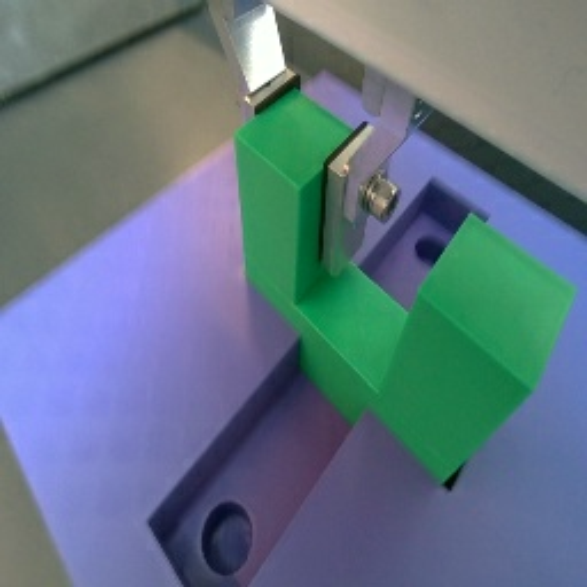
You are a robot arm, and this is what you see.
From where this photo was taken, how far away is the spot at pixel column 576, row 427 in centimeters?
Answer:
13.2cm.
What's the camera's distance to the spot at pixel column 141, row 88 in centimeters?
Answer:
33.2cm.
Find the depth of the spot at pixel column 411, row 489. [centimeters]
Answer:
12.1cm.
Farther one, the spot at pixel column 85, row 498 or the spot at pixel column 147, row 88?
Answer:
The spot at pixel column 147, row 88.
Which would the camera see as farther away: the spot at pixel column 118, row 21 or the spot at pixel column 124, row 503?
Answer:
The spot at pixel column 118, row 21.
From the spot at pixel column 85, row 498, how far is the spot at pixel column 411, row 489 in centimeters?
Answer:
11.0cm.
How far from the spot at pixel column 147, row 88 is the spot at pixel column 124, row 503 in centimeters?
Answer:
30.0cm.
